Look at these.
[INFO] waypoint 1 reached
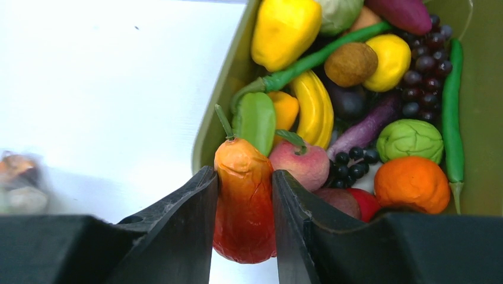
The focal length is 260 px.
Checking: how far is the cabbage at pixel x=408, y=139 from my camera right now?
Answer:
roughly 28.7 centimetres
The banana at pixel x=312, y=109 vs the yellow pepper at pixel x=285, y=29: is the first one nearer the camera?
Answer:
no
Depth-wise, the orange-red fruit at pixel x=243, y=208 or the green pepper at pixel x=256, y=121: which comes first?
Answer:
the orange-red fruit
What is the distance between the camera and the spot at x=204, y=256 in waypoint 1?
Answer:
roughly 9.9 centimetres
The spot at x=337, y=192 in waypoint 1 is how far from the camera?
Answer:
roughly 26.6 centimetres
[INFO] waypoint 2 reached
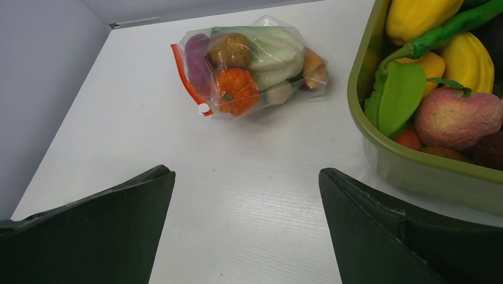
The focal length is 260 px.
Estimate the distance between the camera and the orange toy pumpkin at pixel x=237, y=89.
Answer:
roughly 38.5 centimetres
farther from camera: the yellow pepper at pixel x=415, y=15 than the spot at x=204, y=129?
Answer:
no
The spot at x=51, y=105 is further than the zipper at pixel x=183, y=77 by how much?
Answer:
roughly 28.8 centimetres
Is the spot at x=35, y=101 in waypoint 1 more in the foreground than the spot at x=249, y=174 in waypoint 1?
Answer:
no
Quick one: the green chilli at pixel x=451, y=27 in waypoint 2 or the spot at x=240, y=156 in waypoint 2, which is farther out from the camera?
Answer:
the spot at x=240, y=156 in waypoint 2
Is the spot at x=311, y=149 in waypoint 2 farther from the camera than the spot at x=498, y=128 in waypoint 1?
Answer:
yes
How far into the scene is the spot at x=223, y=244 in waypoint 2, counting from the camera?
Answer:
roughly 39.9 centimetres
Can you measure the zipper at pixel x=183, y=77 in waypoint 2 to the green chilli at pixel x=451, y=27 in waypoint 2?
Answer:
roughly 35.4 centimetres
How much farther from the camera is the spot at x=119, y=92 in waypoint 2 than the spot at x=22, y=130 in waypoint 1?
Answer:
21.2 centimetres
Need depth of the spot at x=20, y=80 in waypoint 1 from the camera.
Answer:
roughly 46.7 centimetres
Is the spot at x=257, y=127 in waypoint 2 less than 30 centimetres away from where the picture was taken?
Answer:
no
